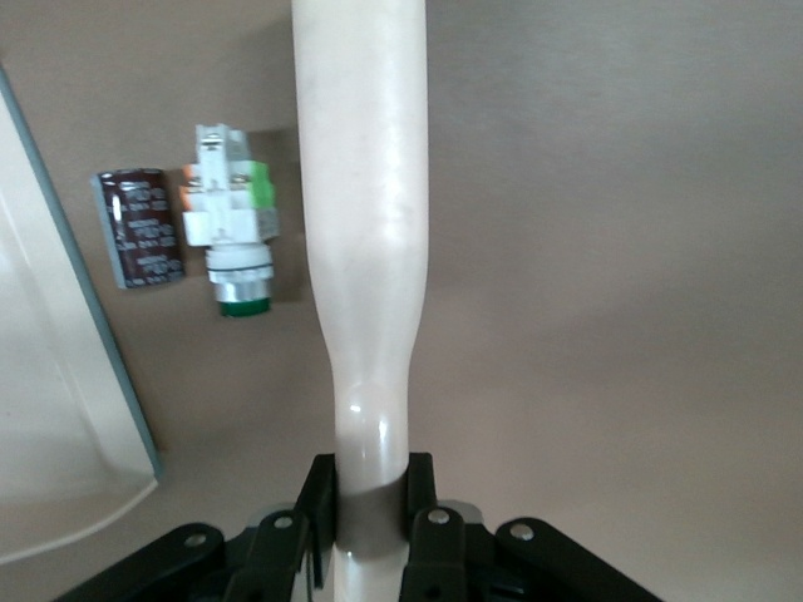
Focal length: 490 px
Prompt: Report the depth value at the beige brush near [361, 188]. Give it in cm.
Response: 13 centimetres

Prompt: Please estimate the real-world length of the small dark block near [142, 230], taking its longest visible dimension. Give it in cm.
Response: 5 centimetres

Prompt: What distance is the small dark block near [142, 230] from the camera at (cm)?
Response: 22 centimetres

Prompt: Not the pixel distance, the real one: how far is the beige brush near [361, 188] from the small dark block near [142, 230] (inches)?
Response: 5 inches

